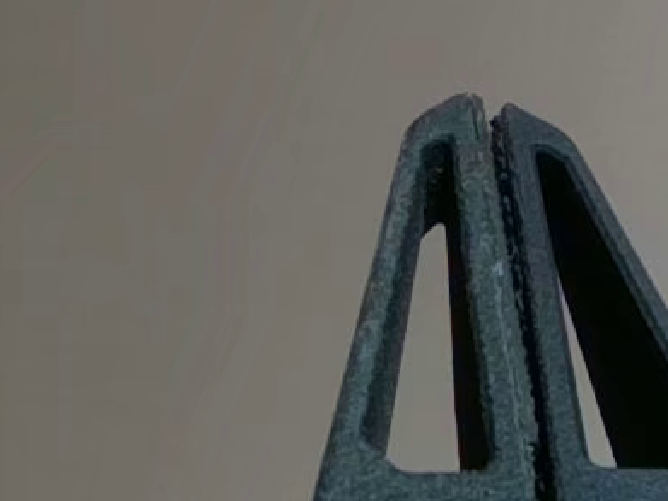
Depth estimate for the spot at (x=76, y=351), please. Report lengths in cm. 55.6 cm.
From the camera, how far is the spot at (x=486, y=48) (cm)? 42.9 cm.
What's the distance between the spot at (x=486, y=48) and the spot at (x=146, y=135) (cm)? 14.4 cm.
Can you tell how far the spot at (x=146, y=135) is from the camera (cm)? 46.1 cm.
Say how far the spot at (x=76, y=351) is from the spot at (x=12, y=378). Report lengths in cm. 4.1 cm.
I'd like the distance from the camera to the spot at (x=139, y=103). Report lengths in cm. 44.9 cm.
